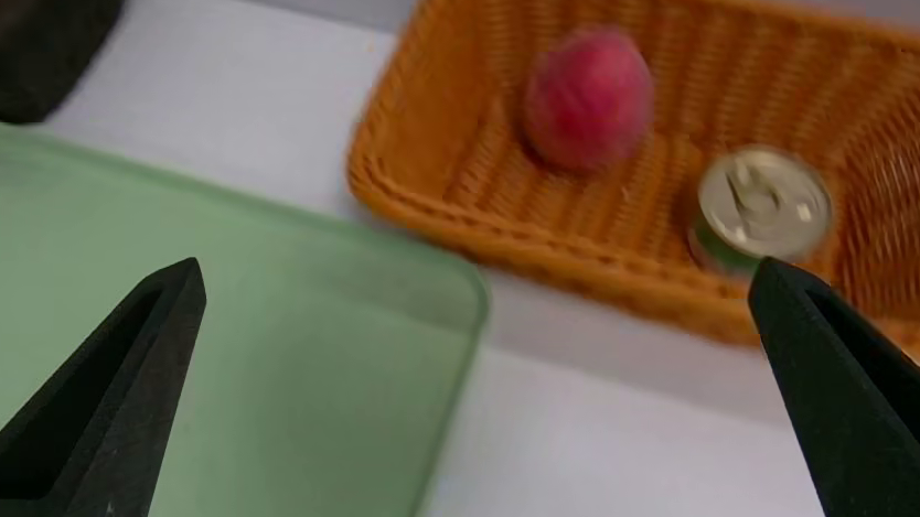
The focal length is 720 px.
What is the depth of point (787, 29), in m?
0.383
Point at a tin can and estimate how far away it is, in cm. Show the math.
Pixel: (763, 202)
Edges: (691, 227), (826, 189)
Span in pixels = sqrt((826 - 691)^2 + (227 - 189)^2) = 140 px
True span ≈ 7.0 cm
Depth = focal length * true span / span in pixels = 720 * 7.0 / 140 = 36.0 cm
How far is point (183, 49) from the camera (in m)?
0.501
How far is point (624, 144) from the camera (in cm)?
38.7
